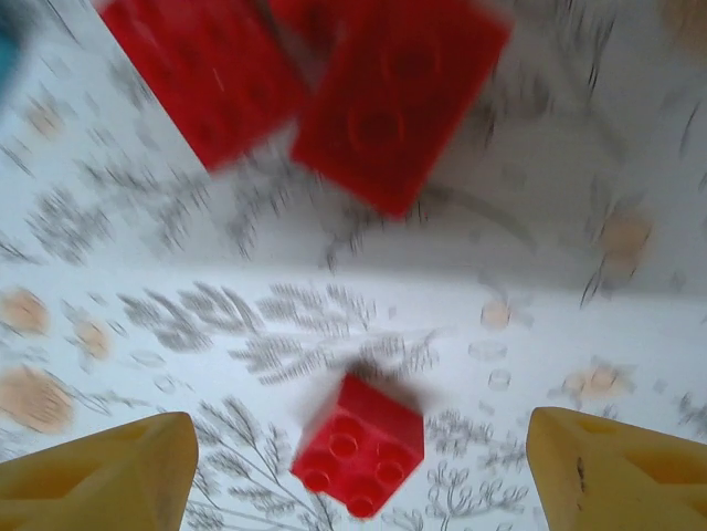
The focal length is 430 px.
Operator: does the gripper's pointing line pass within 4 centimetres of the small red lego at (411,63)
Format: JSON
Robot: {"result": false}
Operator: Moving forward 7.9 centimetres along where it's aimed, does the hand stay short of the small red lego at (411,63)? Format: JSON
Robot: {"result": false}
